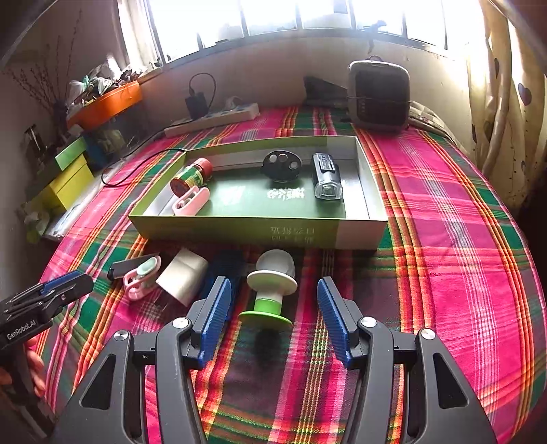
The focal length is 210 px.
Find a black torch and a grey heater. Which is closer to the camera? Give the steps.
Black torch: pixel (326, 176), depth ≈ 20.0 cm
Grey heater: pixel (377, 95), depth ≈ 27.5 cm
Comparison: 20.0 < 27.5
Answer: black torch
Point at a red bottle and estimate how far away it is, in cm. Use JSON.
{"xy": [191, 176], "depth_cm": 23.4}
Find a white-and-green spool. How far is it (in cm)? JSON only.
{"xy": [271, 290], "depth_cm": 12.9}
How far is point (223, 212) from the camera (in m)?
0.218
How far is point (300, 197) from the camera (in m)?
0.215
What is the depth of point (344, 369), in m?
0.104
